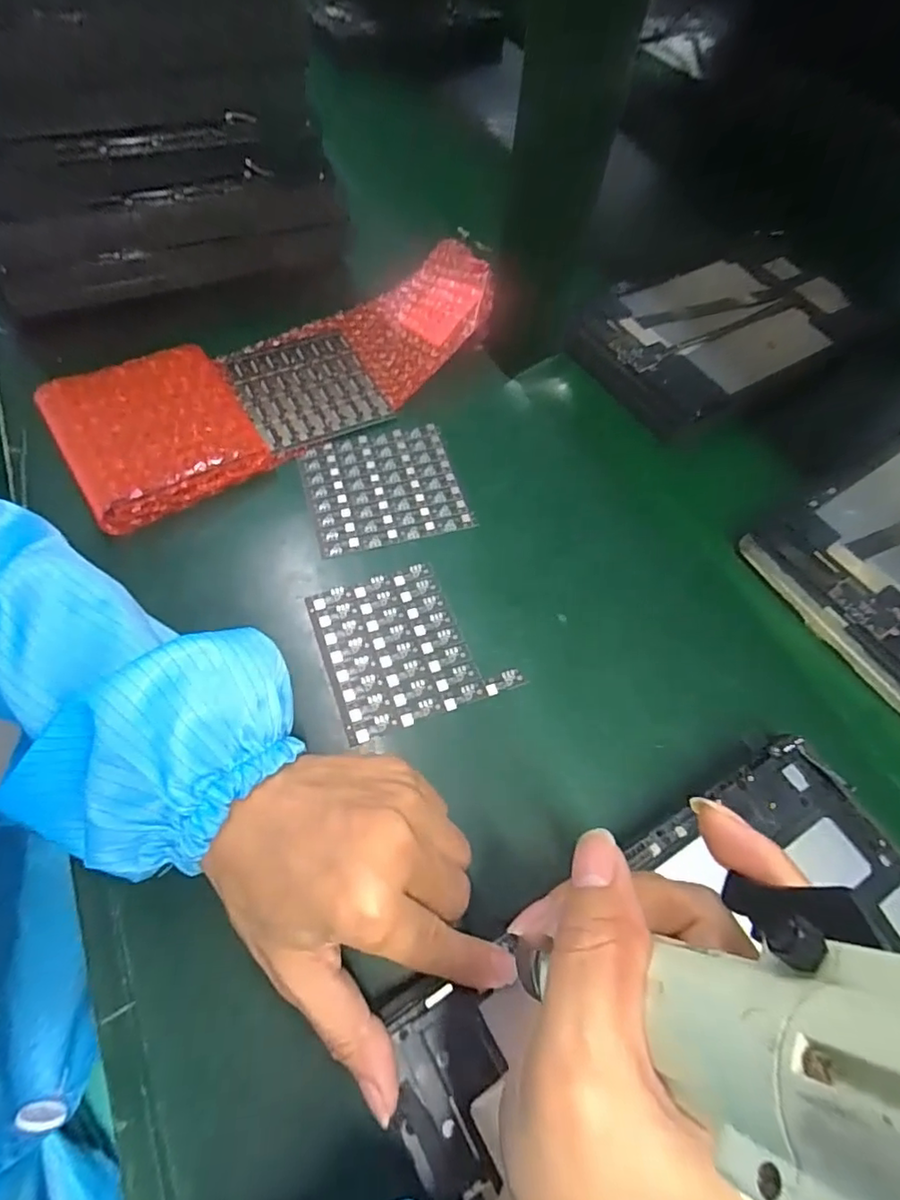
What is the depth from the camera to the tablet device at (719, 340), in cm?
47.2
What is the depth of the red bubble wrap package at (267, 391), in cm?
41.2
